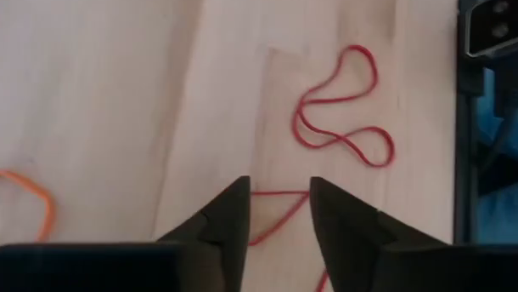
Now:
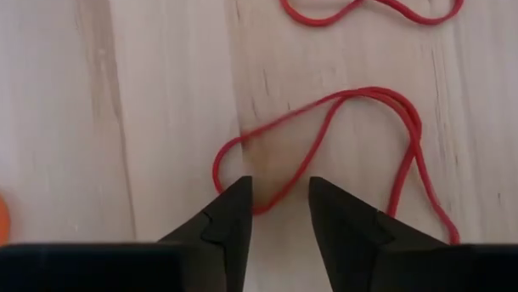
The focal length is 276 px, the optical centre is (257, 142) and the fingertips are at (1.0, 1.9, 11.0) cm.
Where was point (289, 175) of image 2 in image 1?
[274, 222]
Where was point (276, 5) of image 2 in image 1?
[288, 127]
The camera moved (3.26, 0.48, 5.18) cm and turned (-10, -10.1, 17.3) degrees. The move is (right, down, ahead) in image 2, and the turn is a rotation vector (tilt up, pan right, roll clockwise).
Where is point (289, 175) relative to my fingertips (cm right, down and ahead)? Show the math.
Match in image 1: (274, 222)
Lens distortion: small
With the camera's turn undone = (274, 222) rotated by (10, 10.1, -17.3) degrees = (338, 158)
Disparity in x = 338 − 289 = 49 px
Pixels from centre = 338 − 257 = 81 px
Depth = (focal length × move right − pixels from centre × move ahead) ÷ disparity = (276 × 3.26 − 81 × 5.18) ÷ 49 = (899.76 − 419.58) ÷ 49 = 480.18 ÷ 49 = 9.8 cm
Right of the camera = (x − centre x) × depth ÷ focal length = (289 − 257) × 9.8 ÷ 276 = 1.1 cm
Down from the camera = (y − centre y) × depth ÷ focal length = (175 − 142) × 9.8 ÷ 276 = 1.2 cm
From the fingertips = (right, down, depth) − fingertips = (1.1, 1.2, 9.8) − (1.0, 1.9, 11.0) = (0.1, -0.7, -1.2) cm
Between the fingers? maybe
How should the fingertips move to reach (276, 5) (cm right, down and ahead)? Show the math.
Match in image 1: (288, 127)
Lens distortion: small
With the camera's turn undone = (288, 127) rotated by (10, 10.1, -17.3) degrees = (326, 60)
Disparity in y = 60 − 5 = 55 px
Pixels from centre = 60 − 142 = -82 px
Depth = (focal length × move down − pixels from centre × move ahead) ÷ disparity = (276 × 0.48 − (-82) × 5.18) ÷ 55 = (132.48 − (-424.76)) ÷ 55 = 557.24 ÷ 55 = 10.1 cm
Right of the camera = (x − centre x) × depth ÷ focal length = (276 − 257) × 10.1 ÷ 276 = 0.7 cm
Down from the camera = (y − centre y) × depth ÷ focal length = (5 − 142) × 10.1 ÷ 276 = -5.0 cm
From the fingertips = (right, down, depth) − fingertips = (0.7, -5.0, 10.1) − (1.0, 1.9, 11.0) = (-0.3, -6.9, -0.9) cm
Between the fingers? no
